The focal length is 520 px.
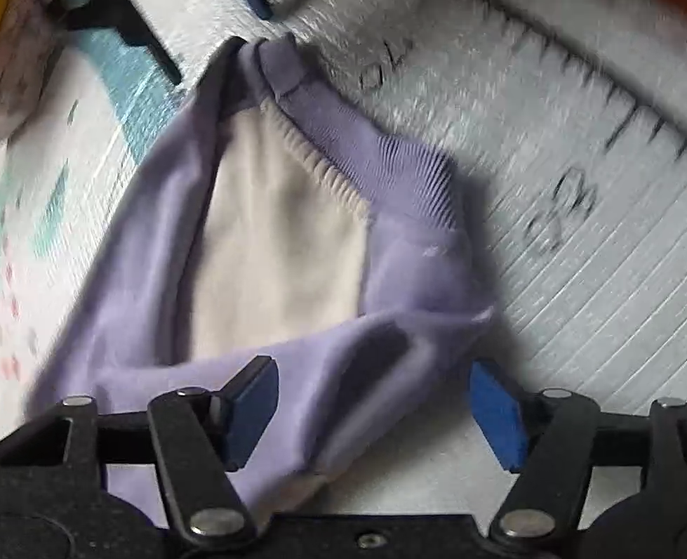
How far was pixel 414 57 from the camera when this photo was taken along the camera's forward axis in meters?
0.192

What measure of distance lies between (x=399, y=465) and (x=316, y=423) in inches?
1.42

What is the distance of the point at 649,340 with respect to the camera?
0.432ft

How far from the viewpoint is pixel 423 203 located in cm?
16.7

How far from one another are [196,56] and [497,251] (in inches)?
9.18

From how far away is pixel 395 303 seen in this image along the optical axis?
0.535 feet

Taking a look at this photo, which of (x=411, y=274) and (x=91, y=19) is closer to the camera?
(x=411, y=274)

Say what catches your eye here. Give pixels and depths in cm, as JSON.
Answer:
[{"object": "play mat", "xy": [617, 246], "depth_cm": 14.1}]

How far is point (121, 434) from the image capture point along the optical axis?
0.310 ft

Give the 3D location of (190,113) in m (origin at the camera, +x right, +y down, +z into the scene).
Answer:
(-0.076, -0.081, 0.239)

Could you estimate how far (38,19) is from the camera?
511 millimetres

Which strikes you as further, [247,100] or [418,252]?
[247,100]

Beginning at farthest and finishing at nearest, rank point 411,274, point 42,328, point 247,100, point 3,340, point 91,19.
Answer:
point 3,340, point 42,328, point 247,100, point 91,19, point 411,274

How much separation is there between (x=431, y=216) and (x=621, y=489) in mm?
105

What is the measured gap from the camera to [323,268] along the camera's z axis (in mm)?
201

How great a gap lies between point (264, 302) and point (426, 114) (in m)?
0.103

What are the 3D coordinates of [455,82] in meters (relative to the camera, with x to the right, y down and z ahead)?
(0.041, -0.073, 0.180)

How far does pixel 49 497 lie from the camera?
63 millimetres
